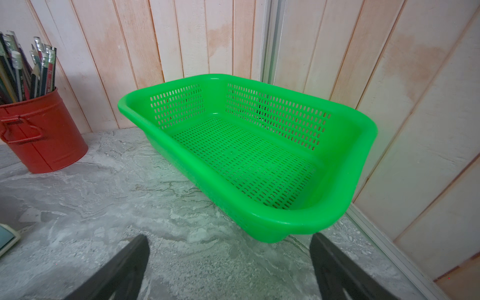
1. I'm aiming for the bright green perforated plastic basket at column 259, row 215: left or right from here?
right
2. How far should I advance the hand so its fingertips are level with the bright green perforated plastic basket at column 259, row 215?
about 1in
